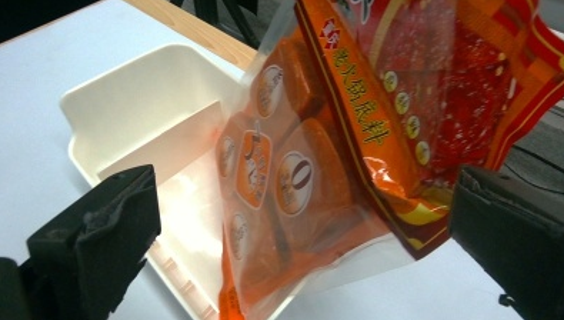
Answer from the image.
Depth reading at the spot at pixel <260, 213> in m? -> 0.199
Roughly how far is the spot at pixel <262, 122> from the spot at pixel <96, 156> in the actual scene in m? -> 0.184
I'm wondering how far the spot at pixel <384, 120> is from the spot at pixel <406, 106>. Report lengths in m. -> 0.014
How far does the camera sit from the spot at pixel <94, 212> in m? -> 0.064
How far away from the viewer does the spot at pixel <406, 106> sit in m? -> 0.122
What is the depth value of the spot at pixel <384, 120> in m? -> 0.135
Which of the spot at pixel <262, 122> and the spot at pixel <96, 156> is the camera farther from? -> spot at pixel <96, 156>
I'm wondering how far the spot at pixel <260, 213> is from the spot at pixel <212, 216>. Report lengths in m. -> 0.108
